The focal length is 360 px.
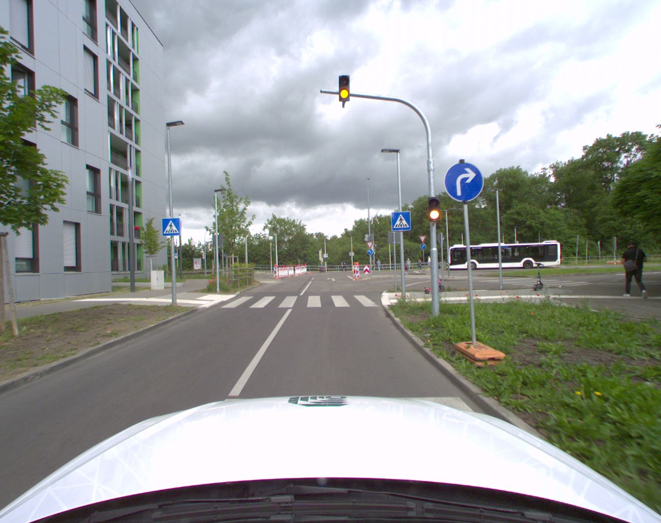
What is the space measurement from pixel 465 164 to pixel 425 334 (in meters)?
3.24

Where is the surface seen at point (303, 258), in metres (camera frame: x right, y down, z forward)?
(-5.16, -0.47, 66.67)

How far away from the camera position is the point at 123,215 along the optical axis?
31660 mm

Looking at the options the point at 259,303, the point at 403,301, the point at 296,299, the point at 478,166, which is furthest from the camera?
the point at 296,299

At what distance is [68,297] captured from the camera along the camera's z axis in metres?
14.3

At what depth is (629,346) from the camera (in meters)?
5.33

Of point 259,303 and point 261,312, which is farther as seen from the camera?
point 259,303

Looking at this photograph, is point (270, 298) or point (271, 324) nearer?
point (271, 324)

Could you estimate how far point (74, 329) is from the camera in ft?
24.3

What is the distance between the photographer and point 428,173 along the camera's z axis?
9097mm

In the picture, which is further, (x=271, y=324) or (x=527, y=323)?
(x=271, y=324)

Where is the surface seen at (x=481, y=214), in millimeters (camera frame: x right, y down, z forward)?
(33409, -10274, 81408)

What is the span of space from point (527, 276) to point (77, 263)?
2849 cm

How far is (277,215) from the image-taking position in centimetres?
7060

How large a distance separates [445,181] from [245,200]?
18.8 metres

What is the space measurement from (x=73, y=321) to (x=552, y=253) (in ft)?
149

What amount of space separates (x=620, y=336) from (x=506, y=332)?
1.53 m

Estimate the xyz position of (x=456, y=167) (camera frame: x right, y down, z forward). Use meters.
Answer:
(1.89, -1.40, 5.52)

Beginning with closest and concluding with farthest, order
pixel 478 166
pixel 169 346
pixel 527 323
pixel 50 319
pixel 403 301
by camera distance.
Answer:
1. pixel 478 166
2. pixel 169 346
3. pixel 527 323
4. pixel 50 319
5. pixel 403 301

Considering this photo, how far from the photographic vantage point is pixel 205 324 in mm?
8943

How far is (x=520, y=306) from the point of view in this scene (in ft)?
32.3

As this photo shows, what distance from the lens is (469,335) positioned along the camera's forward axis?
6.58 metres

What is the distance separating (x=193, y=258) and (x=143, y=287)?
51.1 meters
